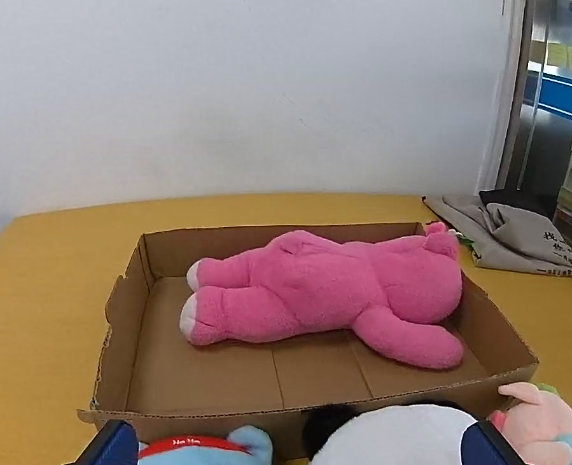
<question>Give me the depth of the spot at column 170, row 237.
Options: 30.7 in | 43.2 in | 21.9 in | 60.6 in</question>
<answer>21.9 in</answer>
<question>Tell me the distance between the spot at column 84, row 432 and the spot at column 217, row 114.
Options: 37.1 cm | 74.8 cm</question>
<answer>74.8 cm</answer>
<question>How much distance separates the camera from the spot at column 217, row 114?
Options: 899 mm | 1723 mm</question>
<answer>899 mm</answer>
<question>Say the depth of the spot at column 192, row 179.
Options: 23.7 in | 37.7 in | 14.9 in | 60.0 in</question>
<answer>37.7 in</answer>
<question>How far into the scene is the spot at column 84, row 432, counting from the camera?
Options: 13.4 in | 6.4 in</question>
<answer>13.4 in</answer>
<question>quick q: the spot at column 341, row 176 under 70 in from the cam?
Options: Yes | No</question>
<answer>Yes</answer>
